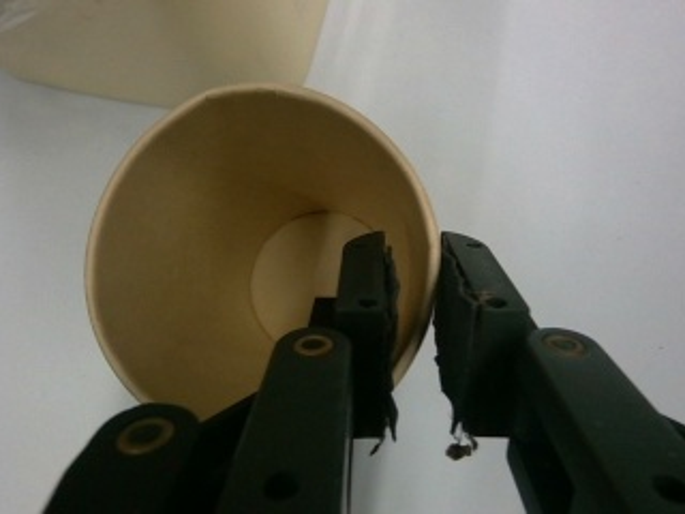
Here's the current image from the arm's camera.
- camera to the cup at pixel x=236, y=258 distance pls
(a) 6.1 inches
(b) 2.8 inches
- (a)
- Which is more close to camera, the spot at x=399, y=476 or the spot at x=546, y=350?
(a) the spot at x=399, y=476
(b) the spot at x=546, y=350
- (b)
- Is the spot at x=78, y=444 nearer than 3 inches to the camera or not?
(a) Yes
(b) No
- (b)
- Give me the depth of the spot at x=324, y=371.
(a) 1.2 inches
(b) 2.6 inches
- (b)
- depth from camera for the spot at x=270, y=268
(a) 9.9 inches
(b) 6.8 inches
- (b)
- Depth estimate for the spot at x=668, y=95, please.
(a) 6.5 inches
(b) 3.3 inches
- (a)
